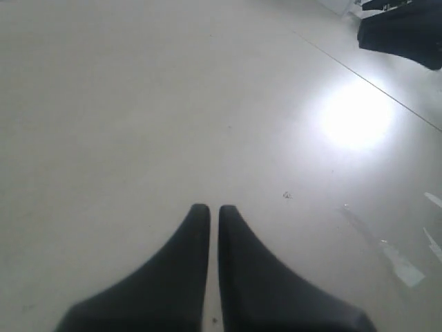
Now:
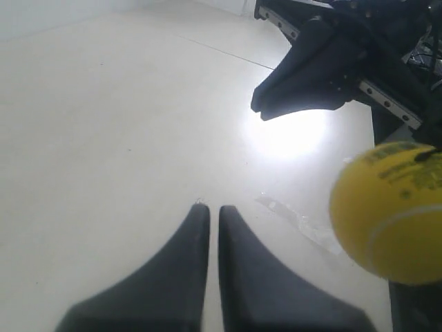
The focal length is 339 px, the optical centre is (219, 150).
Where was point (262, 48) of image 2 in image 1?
[357, 54]
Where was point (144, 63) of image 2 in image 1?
[246, 43]
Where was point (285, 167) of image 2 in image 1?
[368, 185]
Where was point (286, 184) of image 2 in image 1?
[368, 203]
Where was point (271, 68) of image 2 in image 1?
[363, 79]
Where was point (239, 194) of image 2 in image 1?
[323, 200]
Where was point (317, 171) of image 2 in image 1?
[398, 199]
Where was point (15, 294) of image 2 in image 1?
[130, 233]
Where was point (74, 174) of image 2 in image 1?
[181, 137]
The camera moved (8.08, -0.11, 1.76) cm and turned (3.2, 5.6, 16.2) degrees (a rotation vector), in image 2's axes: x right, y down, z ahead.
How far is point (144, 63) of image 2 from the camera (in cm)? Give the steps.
Match in image 1: (246, 43)
Lens distortion: small
With the camera's turn undone = (246, 43) rotated by (-3.2, -5.6, -16.2) degrees = (185, 65)
Shift in x = 185 - 144 = 41 px
Pixels from centre = 185 - 219 = -34 px
Depth = (focal length * move right - pixels from centre * move ahead) / shift = (339 * 8.08 - (-34) * 1.76) / 41 = (2739.12 - (-59.84)) / 41 = 2798.96 / 41 = 68.3 cm
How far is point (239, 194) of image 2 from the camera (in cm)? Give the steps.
Match in image 1: (323, 200)
Lens distortion: small
With the camera's turn undone = (323, 200) rotated by (-3.2, -5.6, -16.2) degrees = (301, 192)
Shift in x = 301 - 239 = 62 px
Pixels from centre = 301 - 219 = 82 px
Depth = (focal length * move right - pixels from centre * move ahead) / shift = (339 * 8.08 - 82 * 1.76) / 62 = (2739.12 - 144.32) / 62 = 2594.8 / 62 = 41.9 cm
